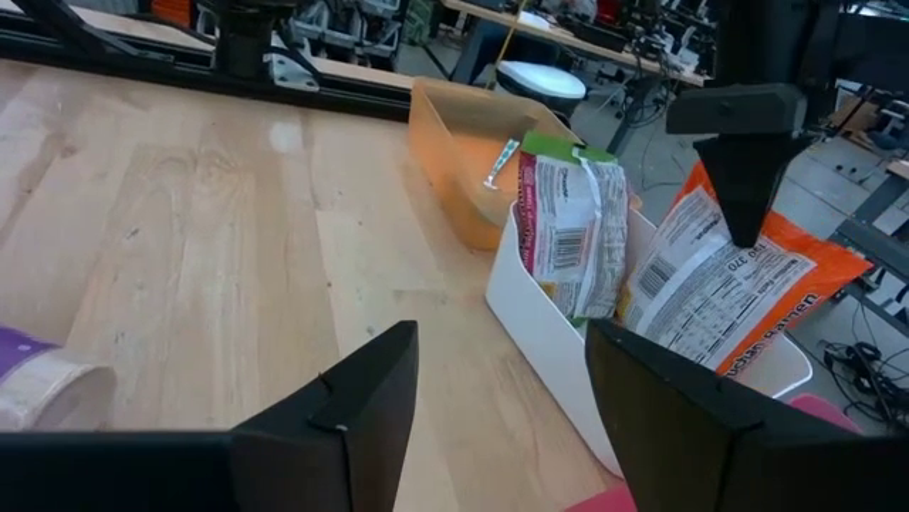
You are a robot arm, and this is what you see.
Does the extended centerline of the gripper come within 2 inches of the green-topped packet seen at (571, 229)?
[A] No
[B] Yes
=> [A]
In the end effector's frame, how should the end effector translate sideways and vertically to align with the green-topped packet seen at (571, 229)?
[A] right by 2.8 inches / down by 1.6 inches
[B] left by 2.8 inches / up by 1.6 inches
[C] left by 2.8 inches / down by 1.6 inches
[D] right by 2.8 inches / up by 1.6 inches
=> [A]
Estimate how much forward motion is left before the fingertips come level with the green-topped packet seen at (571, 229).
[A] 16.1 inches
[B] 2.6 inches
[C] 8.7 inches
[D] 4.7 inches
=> [C]
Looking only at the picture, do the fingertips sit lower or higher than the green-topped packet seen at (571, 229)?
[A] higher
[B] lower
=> [B]
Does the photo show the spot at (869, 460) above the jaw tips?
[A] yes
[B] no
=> [B]
